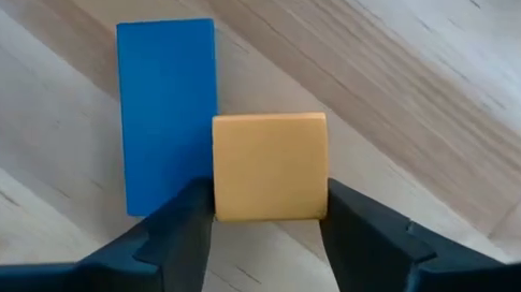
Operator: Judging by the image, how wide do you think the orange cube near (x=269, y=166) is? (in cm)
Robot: 3.0
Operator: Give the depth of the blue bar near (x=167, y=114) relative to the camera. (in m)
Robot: 0.104
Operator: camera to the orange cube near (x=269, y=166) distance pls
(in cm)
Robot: 9.0
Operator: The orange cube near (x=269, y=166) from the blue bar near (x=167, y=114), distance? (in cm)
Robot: 3.5
